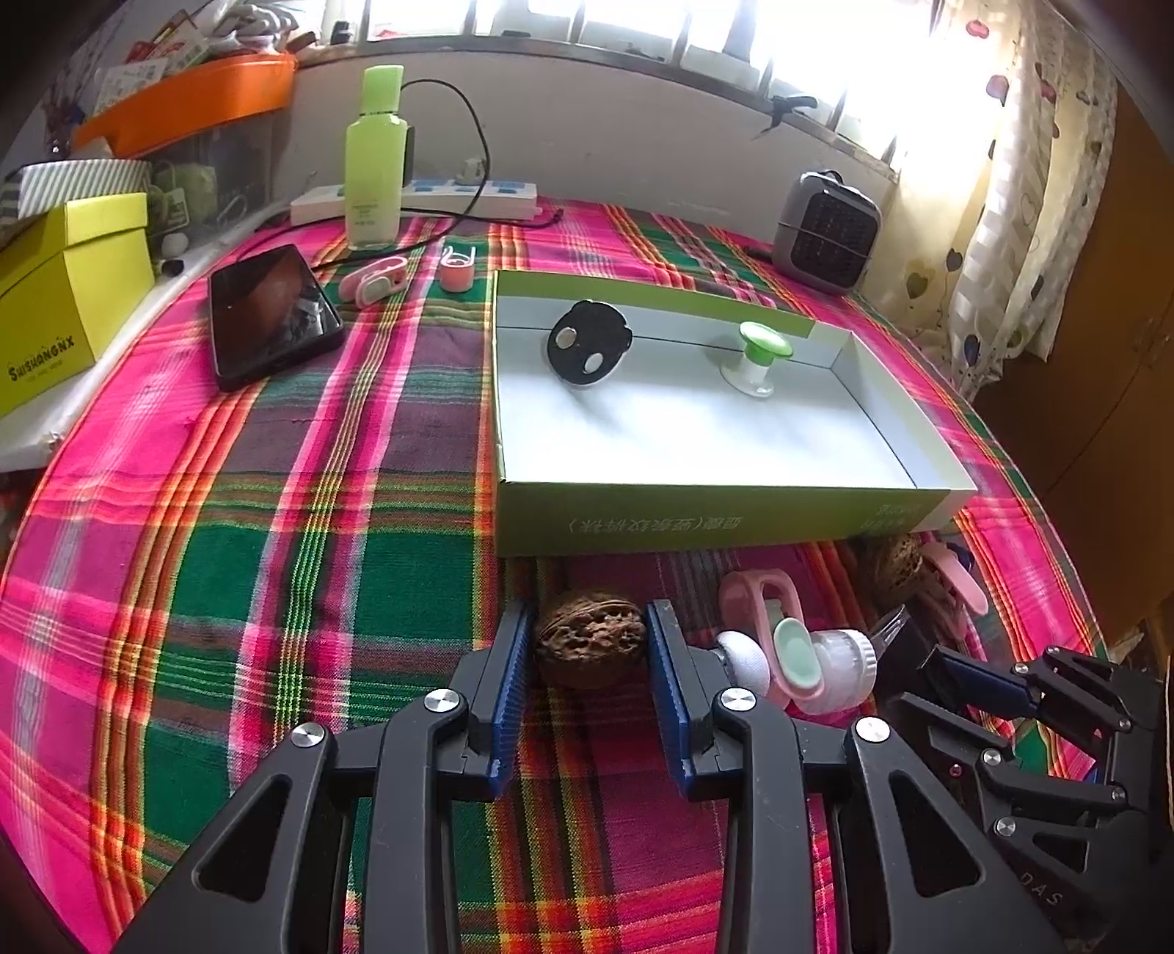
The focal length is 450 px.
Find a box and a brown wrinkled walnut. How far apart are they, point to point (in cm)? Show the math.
Box: at (658, 455), depth ≈ 18.6 cm
Brown wrinkled walnut: at (588, 637), depth ≈ 10.6 cm
Offset in the image plane ≈ 5.9 cm
Depth offset = 18.6 − 10.6 = 8.0 cm
Total distance = √(offset in the image plane² + depth offset²) = √(5.9² + 8.0²) = 9.9 cm
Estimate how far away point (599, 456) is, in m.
0.18
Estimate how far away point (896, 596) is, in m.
0.15
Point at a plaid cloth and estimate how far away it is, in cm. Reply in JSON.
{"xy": [226, 571], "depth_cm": 11.6}
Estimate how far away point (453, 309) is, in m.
0.23
